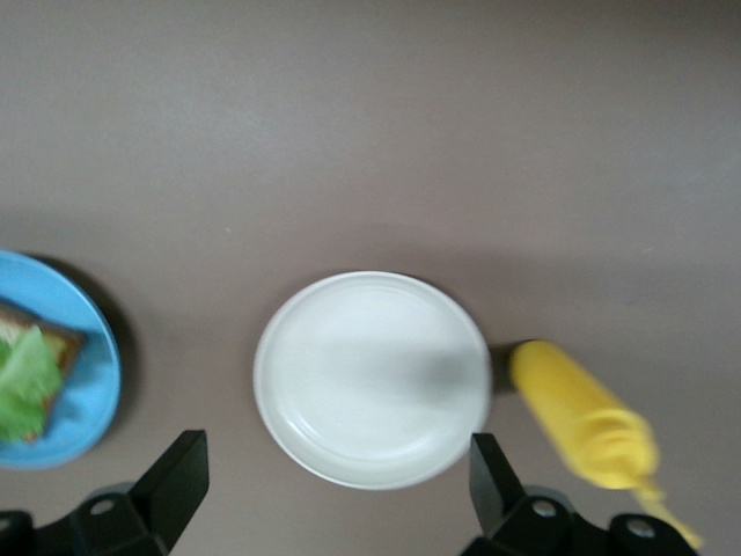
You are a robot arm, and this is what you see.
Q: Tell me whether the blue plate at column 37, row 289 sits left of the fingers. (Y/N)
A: Y
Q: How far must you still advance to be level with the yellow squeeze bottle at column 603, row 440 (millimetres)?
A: 88 millimetres
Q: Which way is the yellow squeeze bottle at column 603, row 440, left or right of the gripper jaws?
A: Right
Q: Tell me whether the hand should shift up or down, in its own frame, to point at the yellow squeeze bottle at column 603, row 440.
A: Down
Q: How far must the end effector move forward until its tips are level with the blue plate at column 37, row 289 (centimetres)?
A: 22.8 centimetres
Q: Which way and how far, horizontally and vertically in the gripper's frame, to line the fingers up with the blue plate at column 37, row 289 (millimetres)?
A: Left: 278 millimetres, up: 26 millimetres
